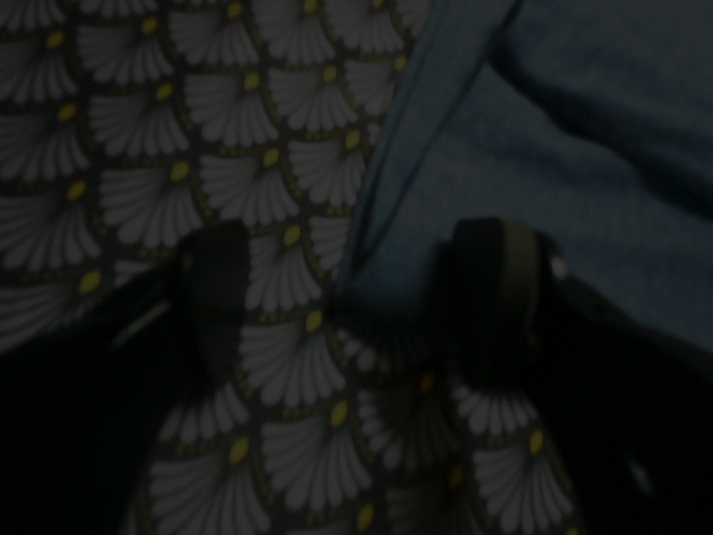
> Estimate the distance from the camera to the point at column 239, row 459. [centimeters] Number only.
10.6
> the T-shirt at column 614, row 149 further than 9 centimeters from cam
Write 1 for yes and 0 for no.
1
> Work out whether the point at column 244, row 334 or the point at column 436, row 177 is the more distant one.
point at column 436, row 177
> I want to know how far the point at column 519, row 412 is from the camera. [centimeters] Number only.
12.3
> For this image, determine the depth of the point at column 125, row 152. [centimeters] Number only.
12.4
